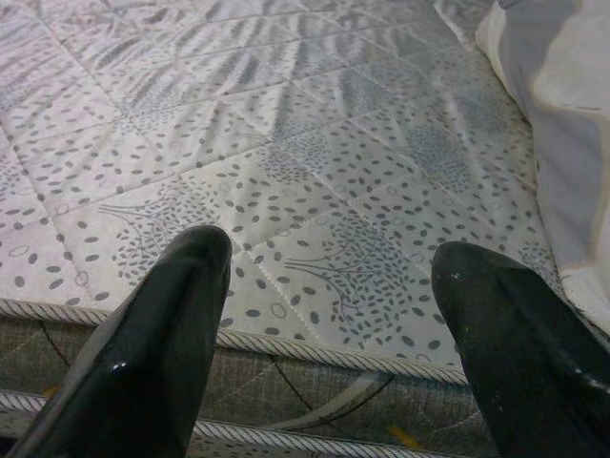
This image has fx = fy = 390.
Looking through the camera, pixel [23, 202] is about 28.5 centimeters away.
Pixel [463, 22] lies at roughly 72.2 centimeters from the camera.
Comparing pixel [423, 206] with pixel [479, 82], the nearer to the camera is pixel [423, 206].
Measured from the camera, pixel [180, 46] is 49.6 centimeters away.
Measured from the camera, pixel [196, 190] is 31.5 centimeters away.
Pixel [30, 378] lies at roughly 24.2 centimeters from the camera.
